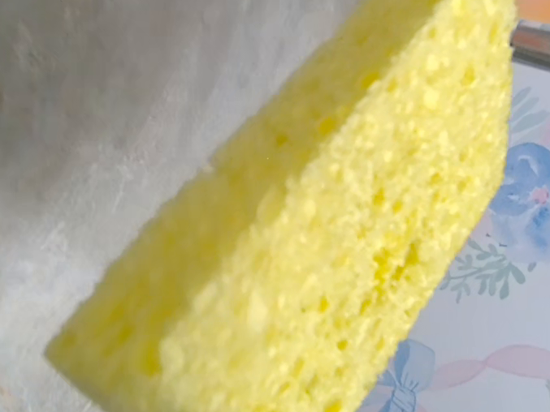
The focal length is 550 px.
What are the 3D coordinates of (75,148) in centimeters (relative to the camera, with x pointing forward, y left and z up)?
(14.2, 5.5, 1.5)

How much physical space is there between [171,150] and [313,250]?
0.342ft

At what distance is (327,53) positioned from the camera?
99 mm

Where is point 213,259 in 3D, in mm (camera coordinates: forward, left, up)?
(77, 9, -7)

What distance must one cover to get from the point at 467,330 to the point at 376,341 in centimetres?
68.3

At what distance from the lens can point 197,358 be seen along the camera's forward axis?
0.255 feet

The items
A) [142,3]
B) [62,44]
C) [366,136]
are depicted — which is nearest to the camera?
[366,136]

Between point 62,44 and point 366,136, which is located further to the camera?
point 62,44

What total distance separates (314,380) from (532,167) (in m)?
0.761

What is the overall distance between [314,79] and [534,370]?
2.434 ft

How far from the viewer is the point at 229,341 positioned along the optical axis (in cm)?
8.3

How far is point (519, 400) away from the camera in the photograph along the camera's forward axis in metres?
0.741

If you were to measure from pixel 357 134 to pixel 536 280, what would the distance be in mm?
745

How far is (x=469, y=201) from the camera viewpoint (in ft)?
0.513

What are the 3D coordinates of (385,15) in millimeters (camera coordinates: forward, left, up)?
(104, -20, 34)

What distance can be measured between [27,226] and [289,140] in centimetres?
8.5

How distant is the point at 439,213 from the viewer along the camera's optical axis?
140 mm

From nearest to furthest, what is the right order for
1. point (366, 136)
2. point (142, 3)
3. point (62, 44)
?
point (366, 136) < point (62, 44) < point (142, 3)

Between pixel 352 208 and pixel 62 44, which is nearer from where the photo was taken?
pixel 352 208

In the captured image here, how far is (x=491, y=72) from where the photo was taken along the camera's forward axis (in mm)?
137

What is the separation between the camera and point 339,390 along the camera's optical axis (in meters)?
0.125

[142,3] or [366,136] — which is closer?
[366,136]

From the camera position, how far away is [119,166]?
162 millimetres
